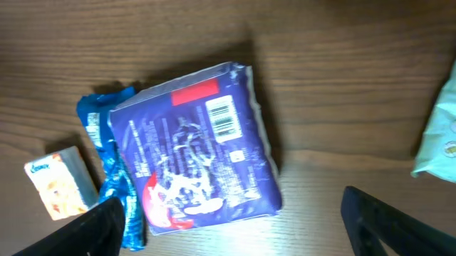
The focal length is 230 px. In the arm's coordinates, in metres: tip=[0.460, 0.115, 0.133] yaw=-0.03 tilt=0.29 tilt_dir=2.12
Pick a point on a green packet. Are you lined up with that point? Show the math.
Green packet: pixel (436, 157)
Where the gripper would land: (244, 151)
Offset right in the image ≈ 0.151 m
Offset up in the image ≈ -0.006 m
Image right, in the arm's axes = (cos(yaw), sin(yaw)) = (cos(-0.03), sin(-0.03)) = (1.000, -0.030)
Image up, in the arm's axes = (-sin(yaw), cos(yaw)) = (0.030, 1.000)
Move = offset right * image right + offset up * image up = 0.151 * (1.000, -0.030) + (-0.006) * (0.030, 1.000) = (0.151, -0.011) m
New position = tip + move = (0.460, 0.115) + (0.151, -0.011) = (0.611, 0.104) m
Distance to move = sqrt(0.151^2 + (-0.011)^2) = 0.151 m
Lined up (within 0.02 m)? 0.151 >= 0.02, so no
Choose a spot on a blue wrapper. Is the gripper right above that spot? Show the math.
Blue wrapper: pixel (95, 104)
Where the gripper would land: (244, 151)
Offset right in the image ≈ -0.147 m
Offset up in the image ≈ 0.032 m
Image right, in the arm's axes = (cos(yaw), sin(yaw)) = (cos(-0.03), sin(-0.03)) = (1.000, -0.030)
Image up, in the arm's axes = (-sin(yaw), cos(yaw)) = (0.030, 1.000)
Move = offset right * image right + offset up * image up = -0.147 * (1.000, -0.030) + 0.032 * (0.030, 1.000) = (-0.146, 0.036) m
New position = tip + move = (0.460, 0.115) + (-0.146, 0.036) = (0.314, 0.151) m
Distance to move = sqrt((-0.146)^2 + 0.036^2) = 0.150 m
Lined up (within 0.02 m)? 0.150 >= 0.02, so no
